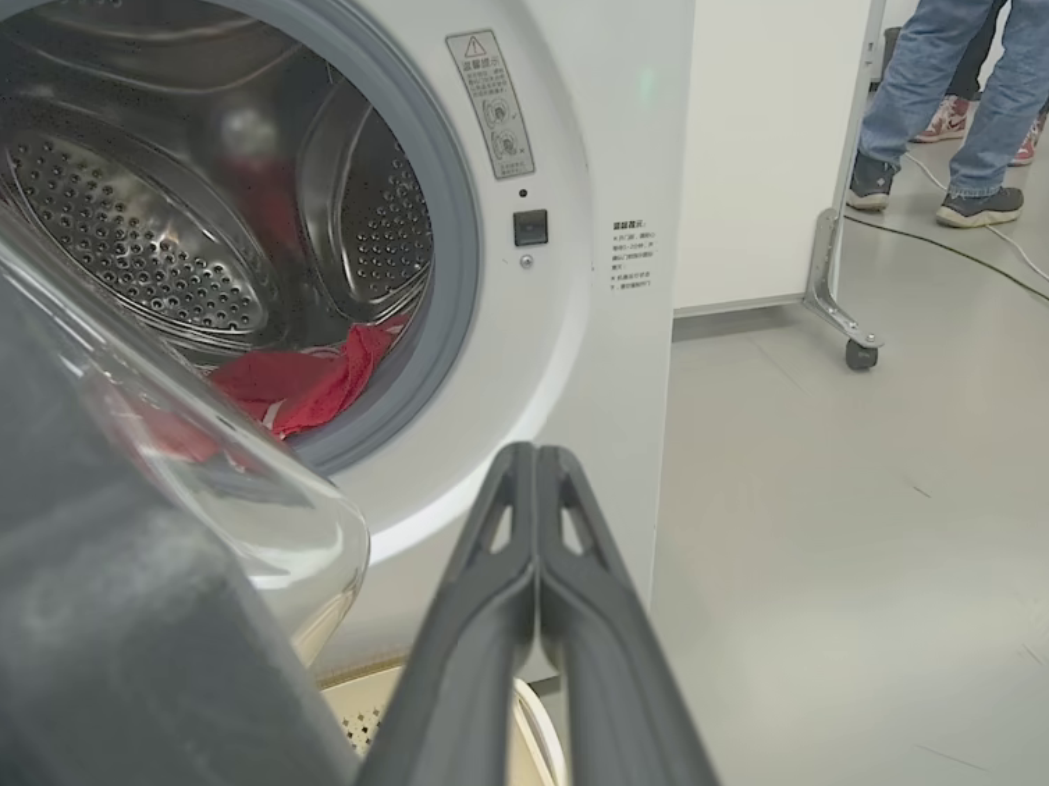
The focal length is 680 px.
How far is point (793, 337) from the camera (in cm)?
124.3
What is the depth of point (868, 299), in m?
1.37
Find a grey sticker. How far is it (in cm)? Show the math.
Location: (493, 103)
Opposite edges: (468, 33), (520, 175)
Size in pixels = sqrt((520 - 468)**2 + (175 - 33)**2) = 151 px
Actual size ~ 7.7 cm
Depth = focal length * actual size / size in pixels = 680 * 7.7 / 151 = 34.7 cm
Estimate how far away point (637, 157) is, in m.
0.38
